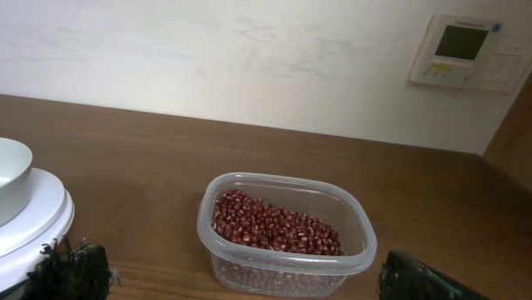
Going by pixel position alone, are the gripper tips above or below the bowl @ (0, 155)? Below.
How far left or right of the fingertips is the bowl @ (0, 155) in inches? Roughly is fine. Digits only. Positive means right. -10
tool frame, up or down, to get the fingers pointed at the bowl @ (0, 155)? down
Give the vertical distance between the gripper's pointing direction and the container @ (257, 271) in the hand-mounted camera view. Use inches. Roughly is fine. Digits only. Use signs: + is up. -5
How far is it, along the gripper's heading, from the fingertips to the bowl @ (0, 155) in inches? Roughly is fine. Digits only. 8
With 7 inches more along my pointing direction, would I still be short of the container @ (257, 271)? No.
